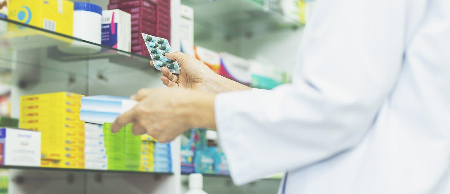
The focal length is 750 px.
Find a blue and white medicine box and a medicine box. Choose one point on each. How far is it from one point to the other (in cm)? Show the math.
Blue and white medicine box: at (104, 108), depth ≈ 119.6 cm
Medicine box: at (187, 30), depth ≈ 194.8 cm
Gap across the image ≈ 21.2 cm
Depth gap = 194.8 - 119.6 = 75.2 cm
Straight-line distance = √(gap across the image² + depth gap²) = √(21.2² + 75.2²) = 78.1 cm
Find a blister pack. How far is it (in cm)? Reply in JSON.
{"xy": [160, 53], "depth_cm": 124.0}
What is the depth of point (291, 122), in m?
1.020
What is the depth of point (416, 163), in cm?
104.9
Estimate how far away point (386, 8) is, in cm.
102.7
